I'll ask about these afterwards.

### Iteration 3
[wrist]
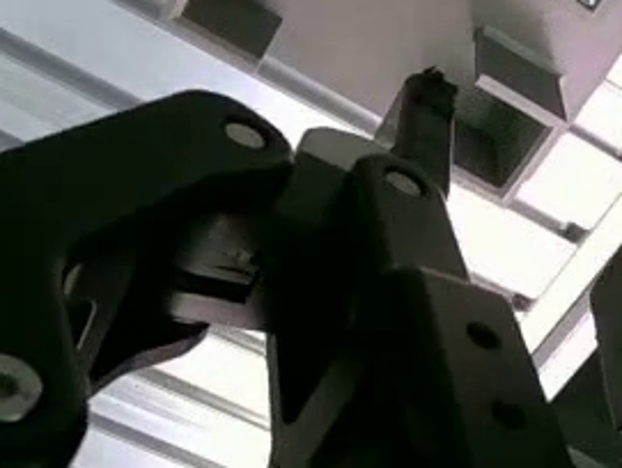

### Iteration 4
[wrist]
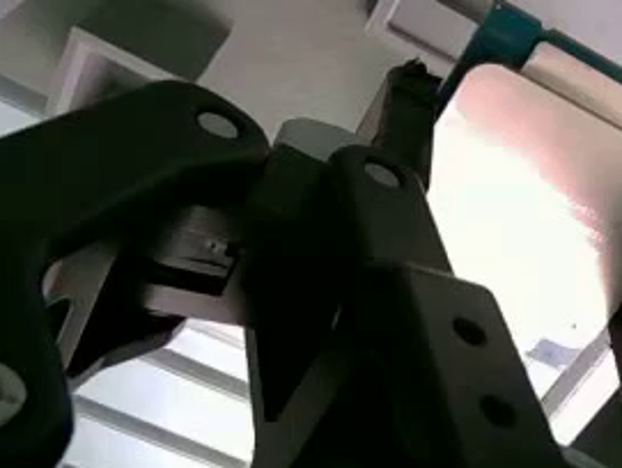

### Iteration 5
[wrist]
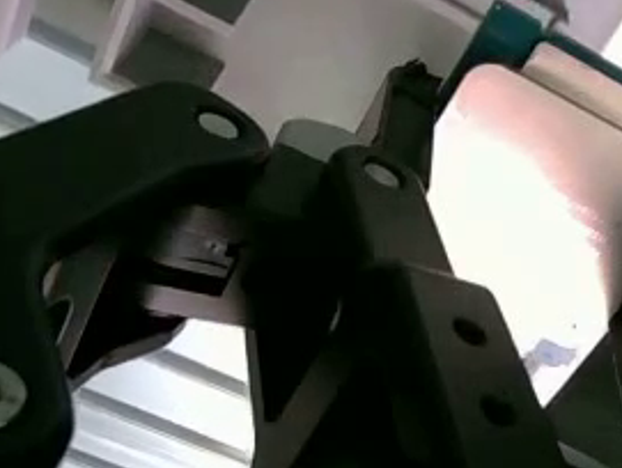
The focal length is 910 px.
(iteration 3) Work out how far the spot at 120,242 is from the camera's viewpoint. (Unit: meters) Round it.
0.10 m

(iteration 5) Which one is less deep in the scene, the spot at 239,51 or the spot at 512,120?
the spot at 512,120

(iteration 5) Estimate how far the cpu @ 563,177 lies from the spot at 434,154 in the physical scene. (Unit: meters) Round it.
0.02 m

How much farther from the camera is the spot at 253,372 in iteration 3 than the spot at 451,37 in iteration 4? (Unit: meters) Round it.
0.16 m

